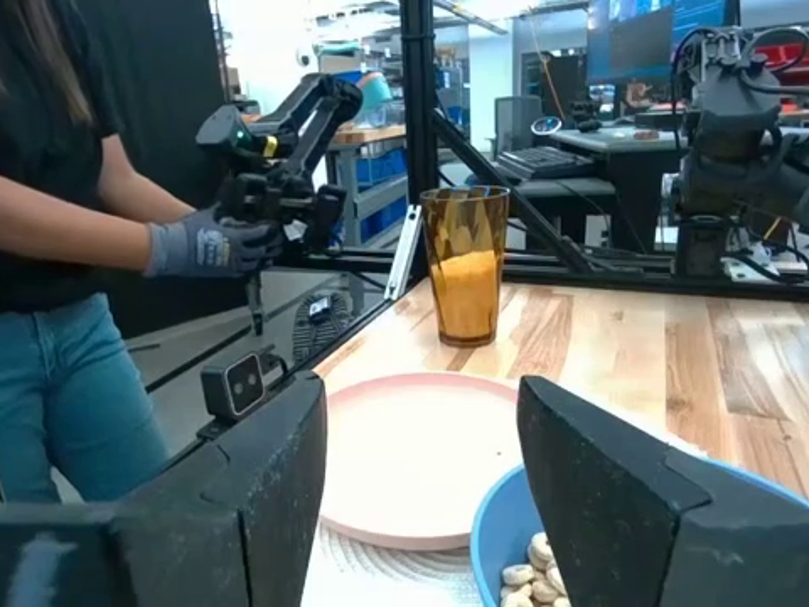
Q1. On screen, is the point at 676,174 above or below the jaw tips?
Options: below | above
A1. above

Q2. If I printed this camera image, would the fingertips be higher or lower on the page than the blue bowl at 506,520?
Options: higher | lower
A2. higher

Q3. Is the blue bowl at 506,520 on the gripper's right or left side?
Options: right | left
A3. right

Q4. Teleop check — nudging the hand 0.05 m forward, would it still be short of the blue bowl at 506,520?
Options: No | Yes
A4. Yes

